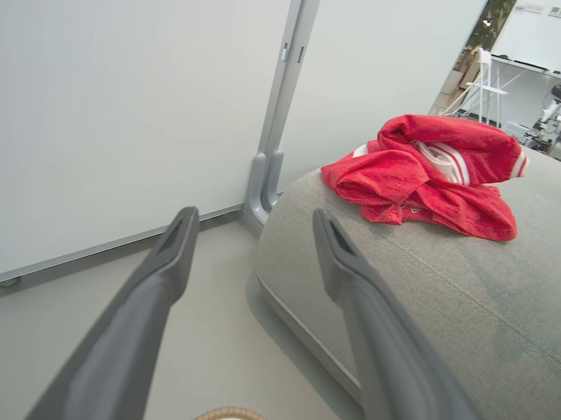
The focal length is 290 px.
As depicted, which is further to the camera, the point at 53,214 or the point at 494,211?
the point at 53,214

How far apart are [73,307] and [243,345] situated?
0.341 m

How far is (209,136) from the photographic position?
60.3cm

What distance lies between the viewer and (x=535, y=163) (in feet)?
2.605

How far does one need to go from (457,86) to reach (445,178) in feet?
14.335

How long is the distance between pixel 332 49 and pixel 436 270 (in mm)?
596

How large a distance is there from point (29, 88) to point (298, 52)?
1.756 feet

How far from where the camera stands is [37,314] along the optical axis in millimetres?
475

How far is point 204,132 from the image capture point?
1.931 feet

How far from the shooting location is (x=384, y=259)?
0.391m

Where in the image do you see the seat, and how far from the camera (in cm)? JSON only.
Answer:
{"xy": [457, 303], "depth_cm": 34.8}

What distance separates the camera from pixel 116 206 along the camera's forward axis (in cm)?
53.9

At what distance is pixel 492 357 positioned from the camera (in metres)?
0.324

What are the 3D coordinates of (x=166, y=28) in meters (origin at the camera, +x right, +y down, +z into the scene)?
(-0.181, -0.293, 0.425)

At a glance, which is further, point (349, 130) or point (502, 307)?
point (349, 130)

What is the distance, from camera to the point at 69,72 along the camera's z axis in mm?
363

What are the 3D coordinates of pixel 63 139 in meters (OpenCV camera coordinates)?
(-0.343, -0.112, 0.405)
